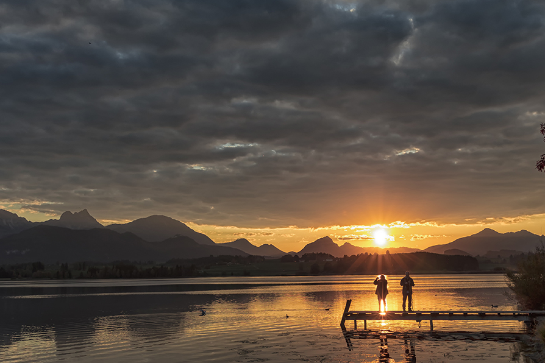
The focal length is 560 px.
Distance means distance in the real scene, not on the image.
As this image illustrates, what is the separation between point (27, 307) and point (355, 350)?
56.2 metres

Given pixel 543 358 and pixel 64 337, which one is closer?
pixel 543 358

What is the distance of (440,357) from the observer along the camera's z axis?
103 ft

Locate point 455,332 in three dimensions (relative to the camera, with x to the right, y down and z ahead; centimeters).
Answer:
(1360, 1122, 4187)

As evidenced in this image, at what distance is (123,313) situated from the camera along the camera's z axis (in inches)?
2468

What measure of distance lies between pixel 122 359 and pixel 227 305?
138ft

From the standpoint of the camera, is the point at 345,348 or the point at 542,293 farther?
the point at 542,293

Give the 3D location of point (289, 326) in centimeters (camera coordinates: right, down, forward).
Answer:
(141, 1216, 4720)

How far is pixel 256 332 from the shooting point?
4367 cm

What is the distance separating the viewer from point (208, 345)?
36.9m

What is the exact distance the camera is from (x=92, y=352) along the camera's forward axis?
3466 cm

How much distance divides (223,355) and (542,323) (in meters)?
19.4

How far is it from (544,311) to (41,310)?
56996 millimetres

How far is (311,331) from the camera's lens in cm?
4389

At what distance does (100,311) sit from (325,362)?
141 feet

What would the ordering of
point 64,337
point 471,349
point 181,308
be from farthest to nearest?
point 181,308
point 64,337
point 471,349

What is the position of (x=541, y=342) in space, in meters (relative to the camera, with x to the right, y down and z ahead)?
(15.74, 9.41, 32.86)

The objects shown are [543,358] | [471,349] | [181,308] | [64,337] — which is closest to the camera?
[543,358]

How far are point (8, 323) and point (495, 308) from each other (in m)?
47.9

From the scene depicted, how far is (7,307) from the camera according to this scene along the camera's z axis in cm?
7560

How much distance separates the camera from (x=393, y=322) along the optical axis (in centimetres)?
5129

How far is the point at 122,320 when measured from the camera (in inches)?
2156
